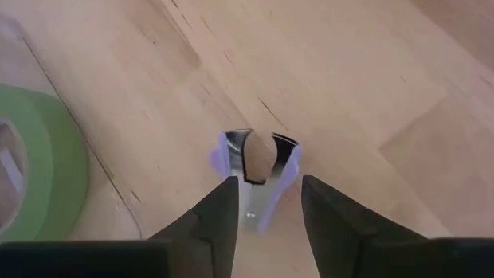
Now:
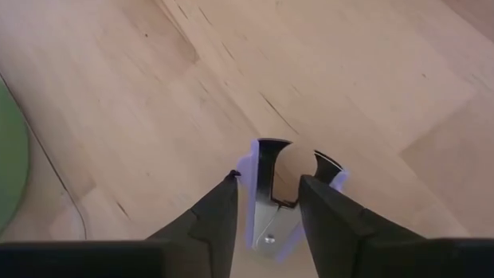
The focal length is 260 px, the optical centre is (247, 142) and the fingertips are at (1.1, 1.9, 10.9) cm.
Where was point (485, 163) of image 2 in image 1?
[456, 157]
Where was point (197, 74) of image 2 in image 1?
[200, 78]
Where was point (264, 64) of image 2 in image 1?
[258, 69]
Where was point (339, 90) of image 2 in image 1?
[324, 91]
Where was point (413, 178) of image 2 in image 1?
[390, 170]
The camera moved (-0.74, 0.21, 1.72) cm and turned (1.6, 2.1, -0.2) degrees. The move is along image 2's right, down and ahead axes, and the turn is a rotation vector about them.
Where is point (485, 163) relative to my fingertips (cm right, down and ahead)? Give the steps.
In image 1: (456, 157)
Lens distortion: small
With the camera's turn undone = (456, 157) rotated by (-1.6, -2.1, 0.2) degrees = (441, 164)
Shift in x = 441 − 485 = -44 px
Pixels from centre = 441 − 247 = 194 px
Depth = (focal length × move right − pixels from centre × move ahead) ÷ shift = (260 × (-0.74) − 194 × 1.72) ÷ (-44) = (-192.4 − 333.68) ÷ (-44) = -526.08 ÷ (-44) = 12.0 cm
Right of the camera ≈ 11.2 cm
Down from the camera ≈ 1.0 cm
Offset = (right, down, depth) − fingertips = (11.2, 1.0, 12.0) − (1.1, 1.9, 10.9) = (10.1, -0.9, 1.1) cm
Is that point where the fingertips would close? no
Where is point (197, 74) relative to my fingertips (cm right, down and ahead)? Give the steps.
In image 1: (200, 78)
Lens distortion: small
With the camera's turn undone = (200, 78) rotated by (-1.6, -2.1, 0.2) degrees = (191, 85)
Shift in y = 85 − 74 = 11 px
Pixels from centre = 85 − 142 = -57 px
Depth = (focal length × move down − pixels from centre × move ahead) ÷ shift = (260 × 0.21 − (-57) × 1.72) ÷ 11 = (54.6 − (-98.04)) ÷ 11 = 152.64 ÷ 11 = 13.9 cm
Right of the camera = (x − centre x) × depth ÷ focal length = (197 − 247) × 13.9 ÷ 260 = -2.7 cm
Down from the camera = (y − centre y) × depth ÷ focal length = (74 − 142) × 13.9 ÷ 260 = -3.6 cm
Offset = (right, down, depth) − fingertips = (-2.7, -3.6, 13.9) − (1.1, 1.9, 10.9) = (-3.8, -5.5, 3.0) cm
Is that point where the fingertips would close? no
